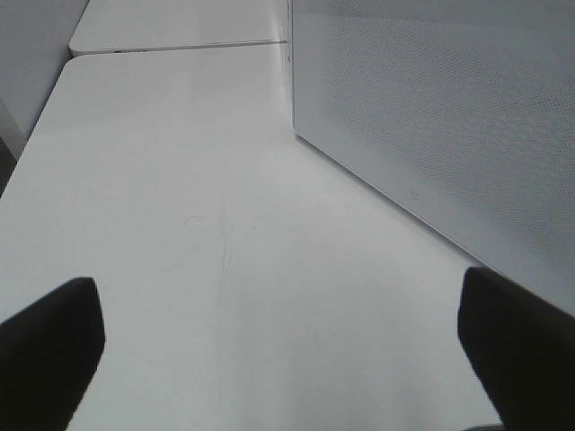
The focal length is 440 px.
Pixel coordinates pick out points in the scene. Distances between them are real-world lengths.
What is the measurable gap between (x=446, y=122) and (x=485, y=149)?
37 millimetres

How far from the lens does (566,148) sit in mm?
288

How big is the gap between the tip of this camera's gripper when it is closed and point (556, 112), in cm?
24.9

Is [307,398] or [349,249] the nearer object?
[307,398]

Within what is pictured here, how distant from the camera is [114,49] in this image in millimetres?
697

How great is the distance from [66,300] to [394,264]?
351 millimetres

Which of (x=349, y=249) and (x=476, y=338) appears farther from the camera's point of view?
(x=349, y=249)

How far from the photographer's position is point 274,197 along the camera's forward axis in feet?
1.571

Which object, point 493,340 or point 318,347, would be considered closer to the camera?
point 493,340

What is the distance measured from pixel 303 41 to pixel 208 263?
236 millimetres

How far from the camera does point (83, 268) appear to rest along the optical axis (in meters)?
0.430

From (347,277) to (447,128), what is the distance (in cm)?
15.7

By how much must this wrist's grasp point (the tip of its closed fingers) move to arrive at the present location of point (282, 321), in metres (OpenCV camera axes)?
(-0.003, 0.077, 0.263)

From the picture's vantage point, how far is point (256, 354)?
1.202 feet

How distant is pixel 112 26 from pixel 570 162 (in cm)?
70.7

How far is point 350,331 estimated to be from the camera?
1.232 feet

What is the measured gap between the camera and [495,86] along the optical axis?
305mm

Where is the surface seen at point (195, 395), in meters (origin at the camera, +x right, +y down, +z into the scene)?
(-0.070, 0.155, 0.347)

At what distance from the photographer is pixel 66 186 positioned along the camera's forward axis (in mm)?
506

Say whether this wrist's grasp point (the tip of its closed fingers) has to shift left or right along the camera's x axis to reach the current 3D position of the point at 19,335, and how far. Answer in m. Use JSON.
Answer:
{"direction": "left", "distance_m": 0.052}

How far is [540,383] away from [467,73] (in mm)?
271

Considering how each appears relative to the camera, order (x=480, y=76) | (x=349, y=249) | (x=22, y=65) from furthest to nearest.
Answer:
(x=22, y=65) > (x=349, y=249) > (x=480, y=76)

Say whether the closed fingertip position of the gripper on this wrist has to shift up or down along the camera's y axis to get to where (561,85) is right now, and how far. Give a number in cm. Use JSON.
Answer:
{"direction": "up", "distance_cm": 9.8}

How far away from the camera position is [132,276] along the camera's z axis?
42.2 centimetres

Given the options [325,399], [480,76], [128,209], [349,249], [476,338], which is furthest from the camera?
[128,209]

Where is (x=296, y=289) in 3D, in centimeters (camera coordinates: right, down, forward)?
(1.0, 8.6, 40.4)

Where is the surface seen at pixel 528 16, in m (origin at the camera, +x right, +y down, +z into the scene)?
(0.144, -0.106, 0.265)
